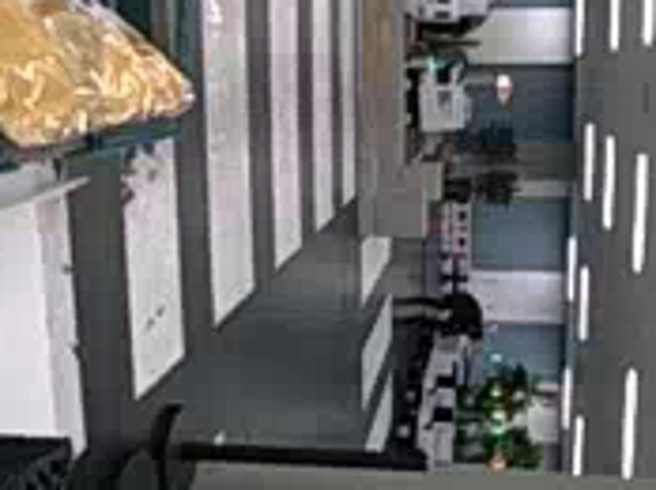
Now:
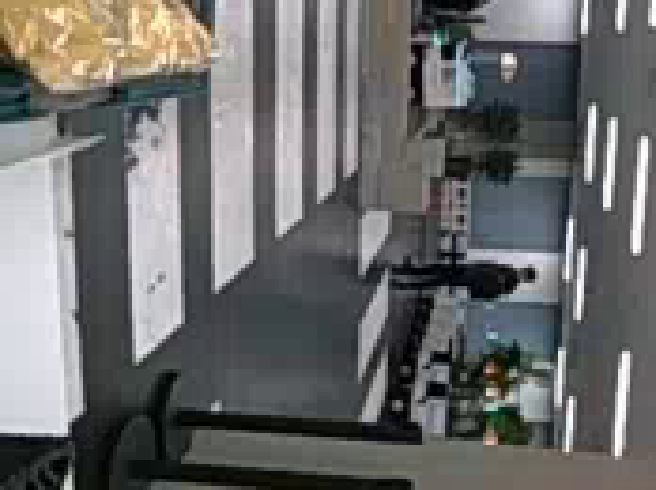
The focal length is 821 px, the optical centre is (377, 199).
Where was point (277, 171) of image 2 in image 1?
[274, 201]
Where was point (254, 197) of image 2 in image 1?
[252, 228]
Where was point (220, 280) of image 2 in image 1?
[220, 312]
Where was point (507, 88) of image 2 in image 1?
[503, 110]
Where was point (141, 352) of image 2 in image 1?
[142, 387]
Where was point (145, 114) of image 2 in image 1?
[140, 148]
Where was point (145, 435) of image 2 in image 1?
[147, 470]
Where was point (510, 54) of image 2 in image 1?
[505, 76]
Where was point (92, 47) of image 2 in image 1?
[63, 99]
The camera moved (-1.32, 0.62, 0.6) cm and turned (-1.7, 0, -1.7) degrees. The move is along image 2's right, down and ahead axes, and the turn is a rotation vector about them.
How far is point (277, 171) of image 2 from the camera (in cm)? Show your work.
In image 1: (274, 201)
Lens distortion: small
Without the rotation = (274, 201) rotated by (1.7, 0, 1.7) degrees = (274, 174)
Shift in x = 274 − 277 = -3 px, too small to triangulate
Estimated depth ≈ 416.0 cm
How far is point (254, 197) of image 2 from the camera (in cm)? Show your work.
In image 1: (252, 228)
Lens distortion: small
Without the rotation = (252, 228) rotated by (1.7, 0, 1.7) degrees = (252, 200)
Shift in y = 200 − 197 = 3 px, too small to triangulate
Estimated depth ≈ 378.5 cm
